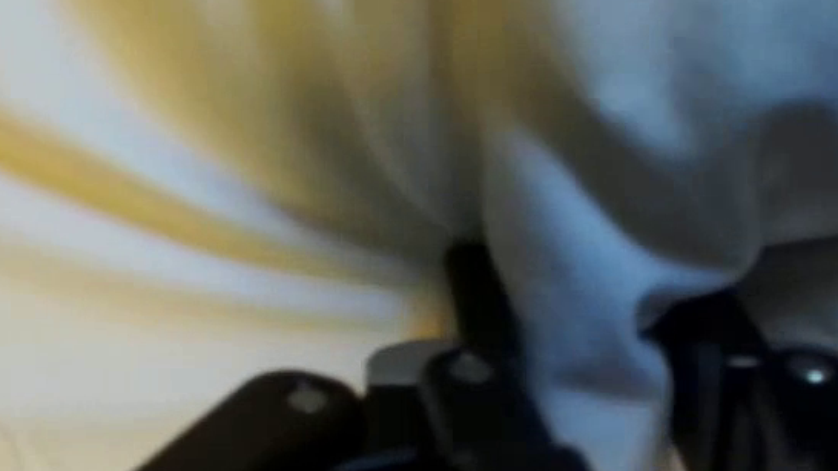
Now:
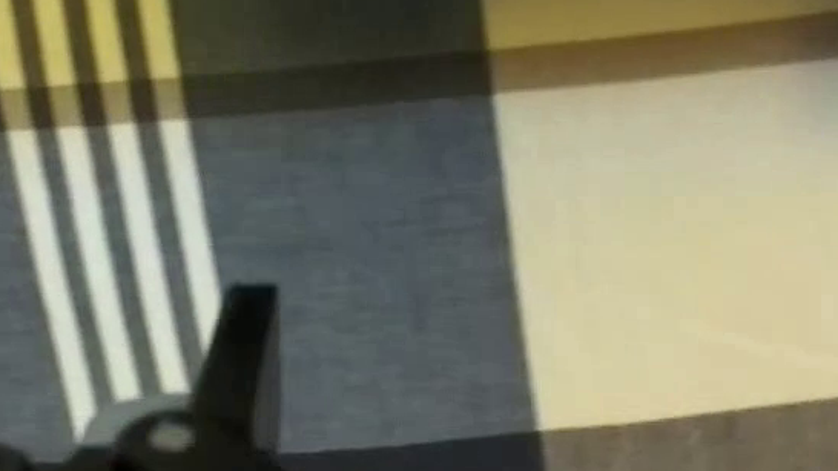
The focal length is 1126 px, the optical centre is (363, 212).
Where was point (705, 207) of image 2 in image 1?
out of view
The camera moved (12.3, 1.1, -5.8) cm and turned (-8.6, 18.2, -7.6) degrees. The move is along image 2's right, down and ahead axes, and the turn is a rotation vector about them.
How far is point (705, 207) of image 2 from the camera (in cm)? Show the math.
In image 1: out of view, so can't triangulate
Depth by eye: about 22.9 cm
